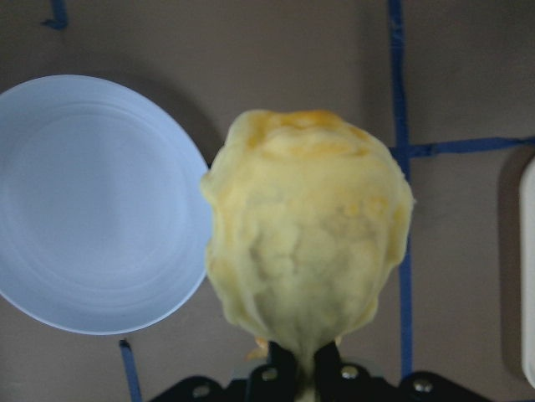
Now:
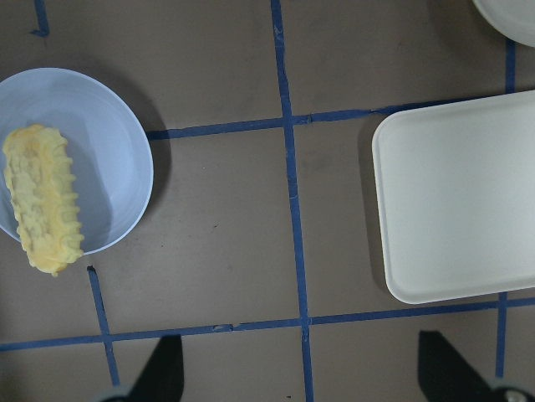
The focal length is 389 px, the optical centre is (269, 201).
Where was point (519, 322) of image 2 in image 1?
out of view
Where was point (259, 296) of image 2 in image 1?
hidden
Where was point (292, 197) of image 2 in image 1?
hidden
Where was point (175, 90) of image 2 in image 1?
[247, 107]
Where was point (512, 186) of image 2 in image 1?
out of view
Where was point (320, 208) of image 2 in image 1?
[439, 270]
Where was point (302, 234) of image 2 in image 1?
[411, 304]
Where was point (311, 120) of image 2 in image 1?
[435, 151]
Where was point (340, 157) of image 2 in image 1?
[472, 201]
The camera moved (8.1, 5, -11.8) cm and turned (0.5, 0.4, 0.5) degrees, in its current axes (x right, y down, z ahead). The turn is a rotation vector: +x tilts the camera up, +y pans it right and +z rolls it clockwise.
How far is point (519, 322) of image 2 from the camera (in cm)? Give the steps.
Match in image 1: out of view, so can't triangulate
Estimated depth ≈ 46.3 cm
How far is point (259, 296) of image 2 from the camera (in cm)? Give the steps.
Match in image 1: hidden, so can't triangulate
Estimated depth ≈ 46.3 cm
